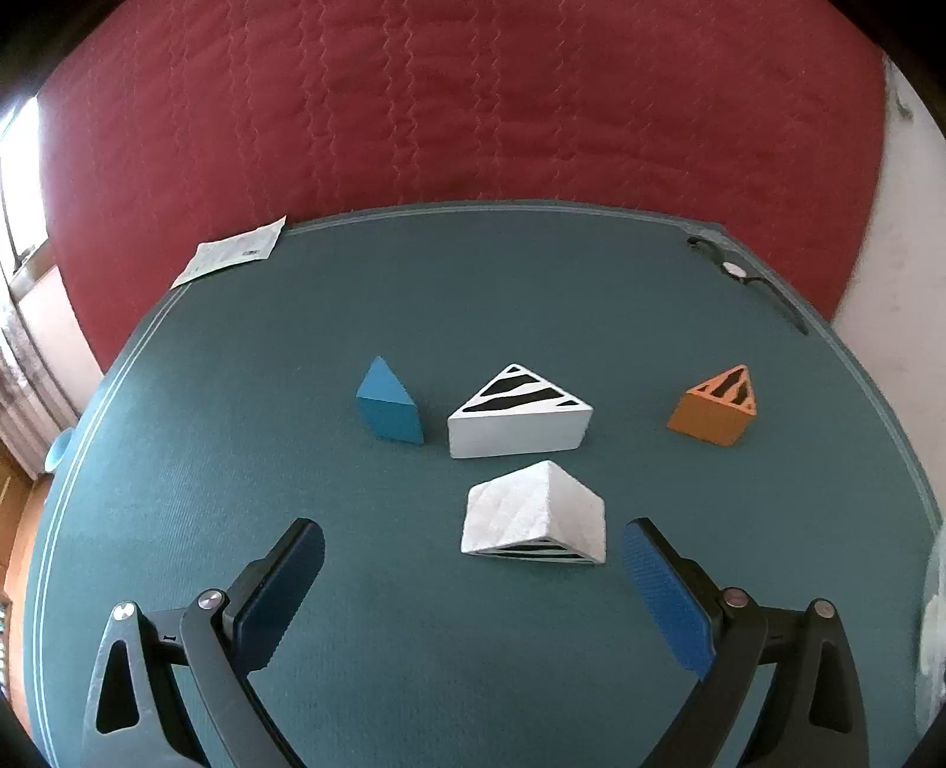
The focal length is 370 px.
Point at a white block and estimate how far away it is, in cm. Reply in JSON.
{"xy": [533, 513], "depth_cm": 11.9}
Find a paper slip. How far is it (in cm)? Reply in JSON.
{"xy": [251, 246], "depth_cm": 33.1}
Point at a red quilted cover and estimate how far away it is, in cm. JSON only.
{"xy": [566, 107], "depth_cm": 31.0}
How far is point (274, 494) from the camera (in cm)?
14.8
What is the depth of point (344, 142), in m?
0.320
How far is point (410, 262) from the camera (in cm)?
28.6
